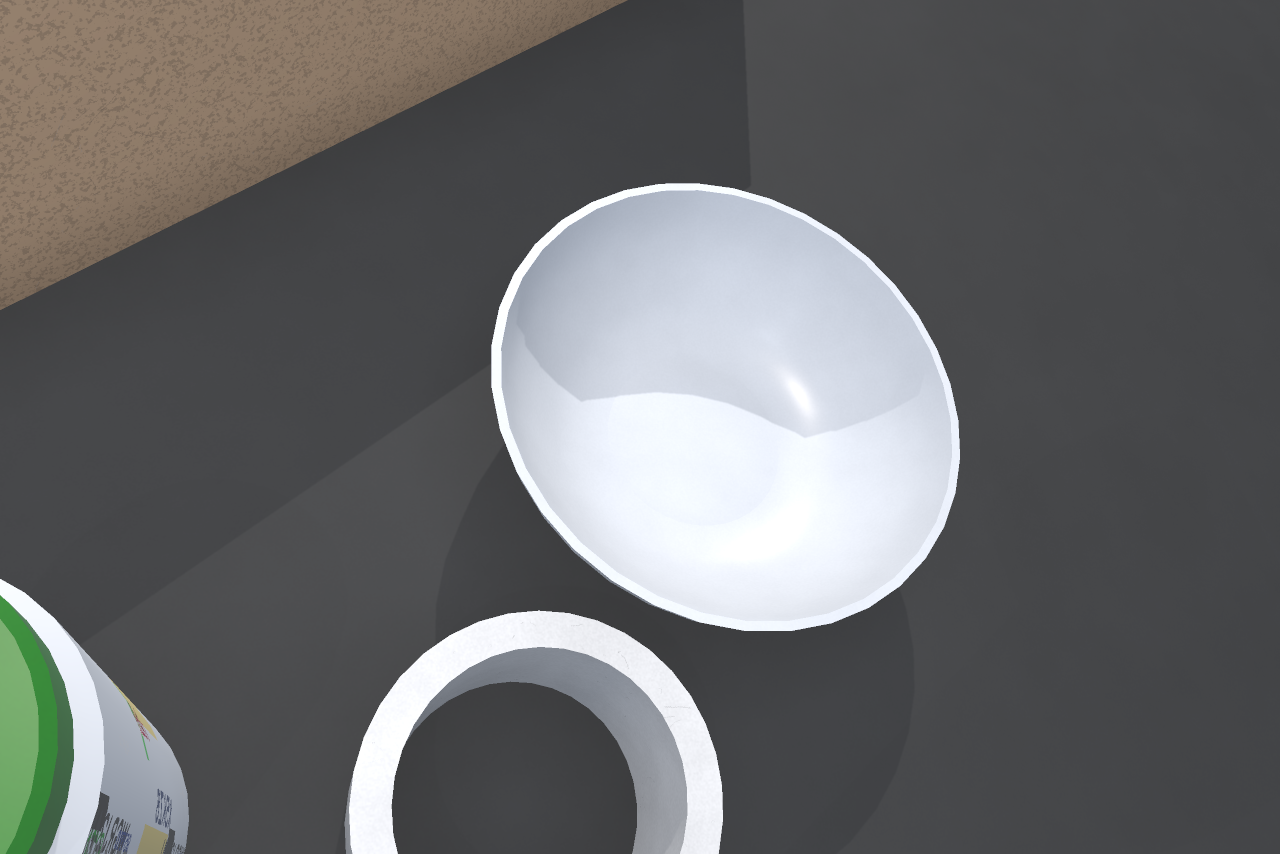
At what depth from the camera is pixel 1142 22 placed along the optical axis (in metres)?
0.562

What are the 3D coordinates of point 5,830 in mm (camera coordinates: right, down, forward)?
(-87, 55, 137)

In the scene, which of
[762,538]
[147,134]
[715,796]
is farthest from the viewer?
[762,538]

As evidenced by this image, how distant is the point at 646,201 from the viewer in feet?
1.142

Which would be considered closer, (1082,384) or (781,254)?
(781,254)

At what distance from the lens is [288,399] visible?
0.328m

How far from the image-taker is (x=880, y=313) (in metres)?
0.364

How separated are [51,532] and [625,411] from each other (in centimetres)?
18.3

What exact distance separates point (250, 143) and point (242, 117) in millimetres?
14

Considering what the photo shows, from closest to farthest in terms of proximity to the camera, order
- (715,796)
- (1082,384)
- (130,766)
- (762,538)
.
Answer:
(130,766) → (715,796) → (762,538) → (1082,384)

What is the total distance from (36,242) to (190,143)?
0.055m

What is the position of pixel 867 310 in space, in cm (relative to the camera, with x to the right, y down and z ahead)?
(8.4, -4.3, 36.7)

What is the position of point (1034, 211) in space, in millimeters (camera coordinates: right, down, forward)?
(186, -102, 470)

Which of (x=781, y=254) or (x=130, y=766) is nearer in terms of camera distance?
(x=130, y=766)

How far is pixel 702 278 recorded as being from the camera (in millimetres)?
374

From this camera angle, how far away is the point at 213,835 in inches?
10.64

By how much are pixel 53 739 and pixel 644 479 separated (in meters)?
0.223

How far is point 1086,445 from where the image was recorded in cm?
41.8

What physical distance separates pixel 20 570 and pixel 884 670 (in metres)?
0.273

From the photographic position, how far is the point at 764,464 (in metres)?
0.364

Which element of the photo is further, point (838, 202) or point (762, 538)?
point (838, 202)

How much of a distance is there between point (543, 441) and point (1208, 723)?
0.896 feet

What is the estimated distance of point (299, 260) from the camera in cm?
35.1
